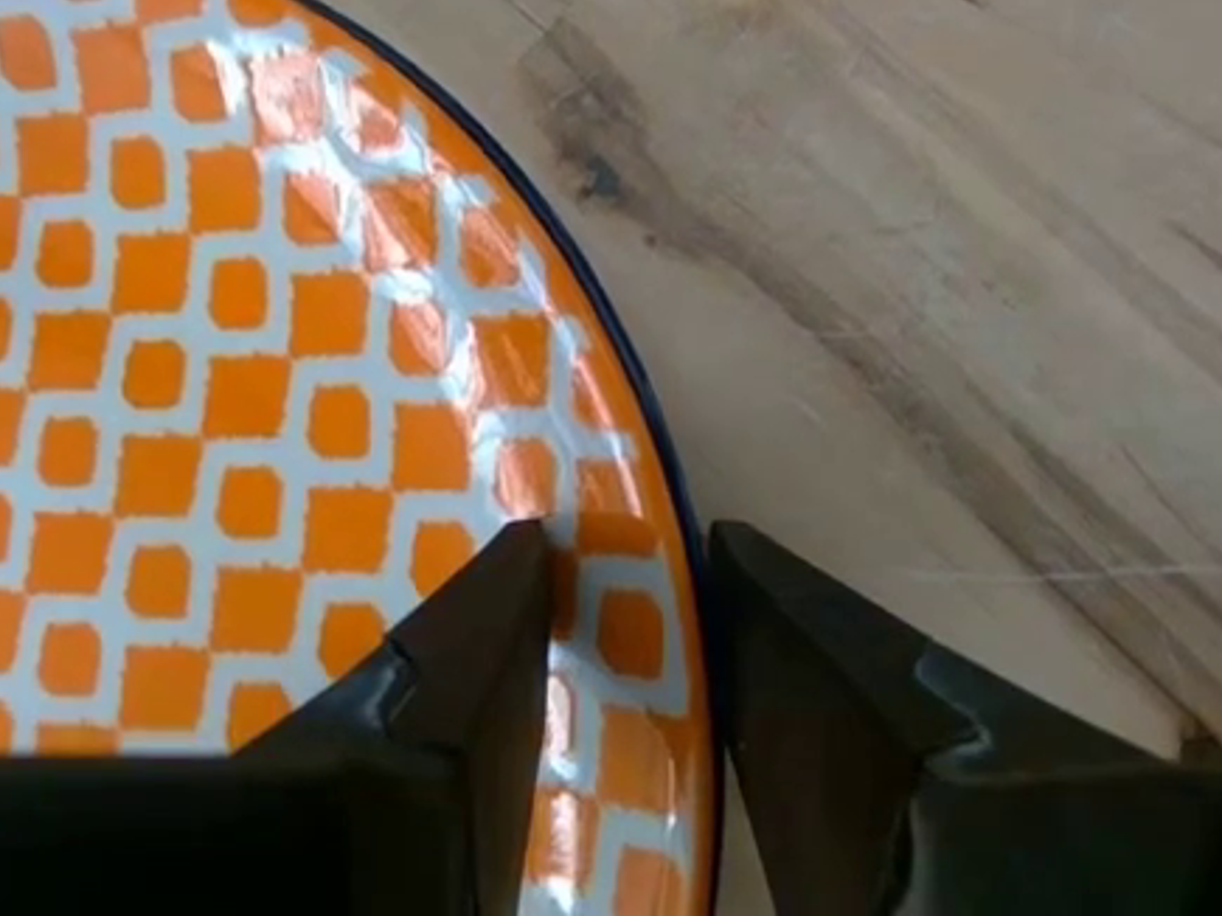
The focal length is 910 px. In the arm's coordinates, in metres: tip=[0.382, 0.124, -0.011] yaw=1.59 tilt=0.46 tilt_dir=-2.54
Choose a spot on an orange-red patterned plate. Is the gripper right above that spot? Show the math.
Orange-red patterned plate: pixel (141, 352)
Where the gripper would land: (637, 561)
Gap right in the picture: about -0.064 m
Gap up in the picture: about 0.025 m
Picture right, in the arm's axes = (cos(yaw), sin(yaw)) = (cos(1.59), sin(1.59)) = (-0.019, 1.000)
Picture up, in the arm's axes = (-sin(yaw), cos(yaw)) = (-1.000, -0.019)
Move = gap right * picture right + gap up * picture up = -0.064 * (-0.019, 1.000) + 0.025 * (-1.000, -0.019) = (-0.024, -0.064) m
New position = tip + move = (0.382, 0.124) + (-0.024, -0.064) = (0.358, 0.060) m
Distance to move = sqrt((-0.024)^2 + (-0.064)^2) = 0.068 m
Lined up (within 0.02 m)? 0.068 >= 0.02, so no
